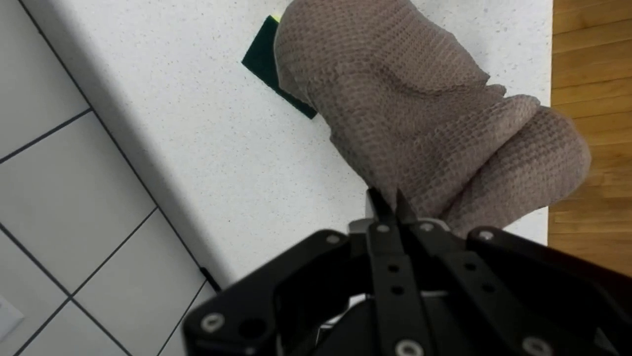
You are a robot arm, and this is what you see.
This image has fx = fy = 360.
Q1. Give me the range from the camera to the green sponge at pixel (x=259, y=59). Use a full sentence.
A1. The green sponge at pixel (x=259, y=59) is at a depth of 428 mm.

